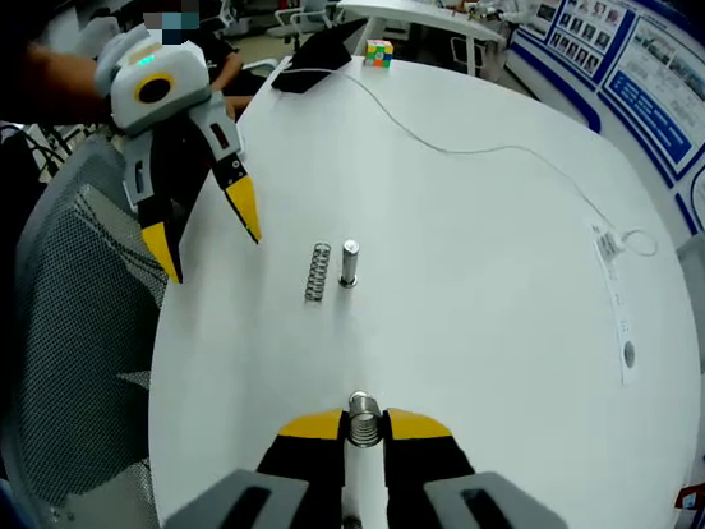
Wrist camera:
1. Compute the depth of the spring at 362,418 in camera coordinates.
106 millimeters.
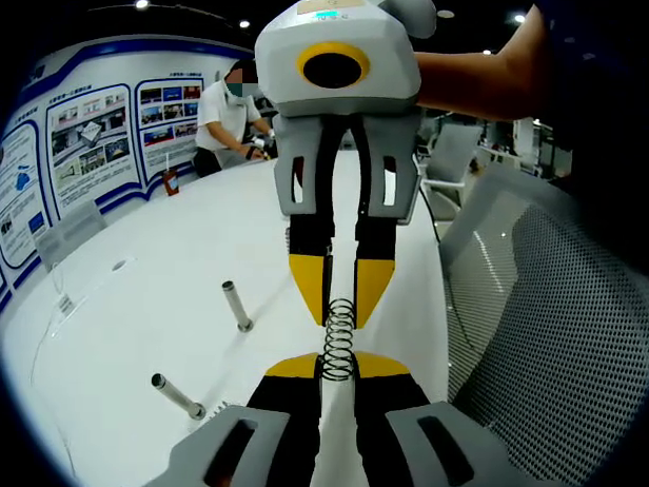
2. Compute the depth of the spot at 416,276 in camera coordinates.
269 millimeters.
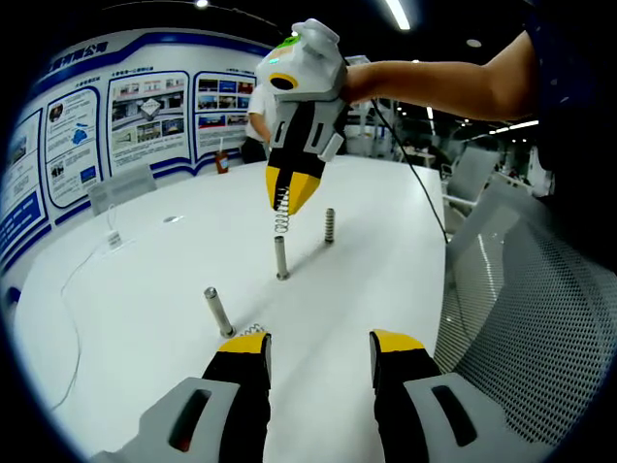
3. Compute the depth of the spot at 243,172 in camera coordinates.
1000 millimeters.
